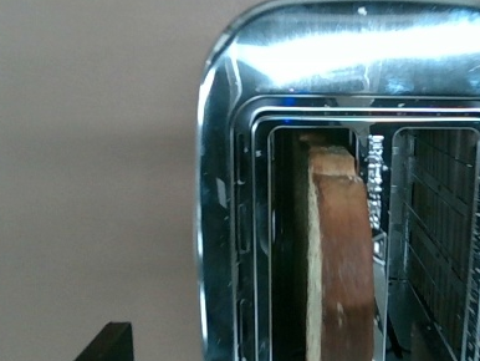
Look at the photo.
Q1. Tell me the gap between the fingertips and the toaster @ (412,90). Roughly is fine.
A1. 4 in

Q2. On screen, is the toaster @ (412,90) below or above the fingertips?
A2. above

